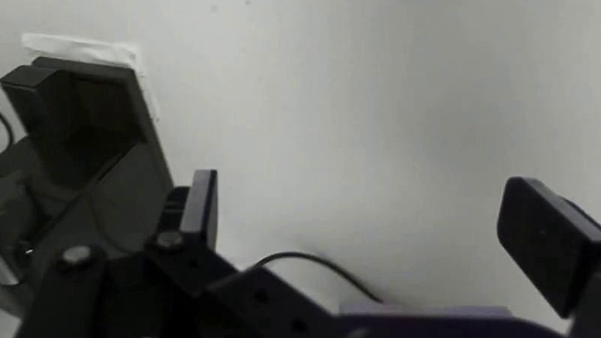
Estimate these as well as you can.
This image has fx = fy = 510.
The camera is separated from the point at x=419, y=66 by 18.6 inches.
Between the point at x=388, y=249 and the point at x=442, y=194, the one closer to the camera is the point at x=442, y=194.
Seen from the camera, the point at x=253, y=246 lies at a depth of 29.3 inches.
The camera sees the point at x=138, y=302 at a depth of 4.5 inches.
